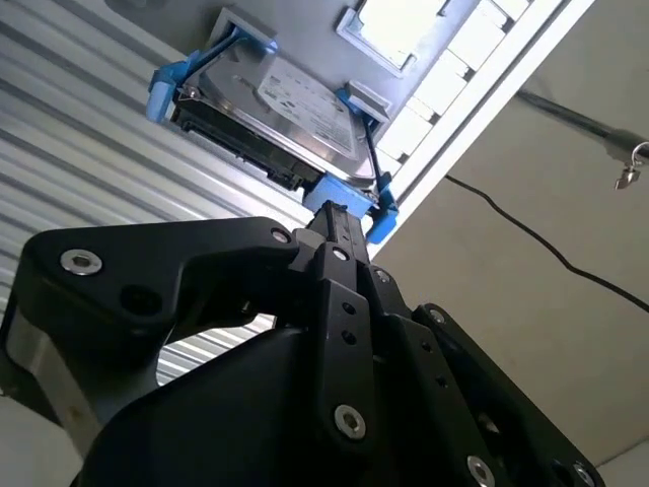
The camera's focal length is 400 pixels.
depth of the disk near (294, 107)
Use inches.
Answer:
It's roughly 8.3 in from the lens.
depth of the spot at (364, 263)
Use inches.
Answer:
It's roughly 4.9 in from the lens.
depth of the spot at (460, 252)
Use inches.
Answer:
It's roughly 54.3 in from the lens.
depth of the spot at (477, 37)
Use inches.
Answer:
It's roughly 11.3 in from the lens.
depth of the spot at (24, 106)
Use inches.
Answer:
It's roughly 12.0 in from the lens.
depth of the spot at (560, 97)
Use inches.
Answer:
It's roughly 43.9 in from the lens.
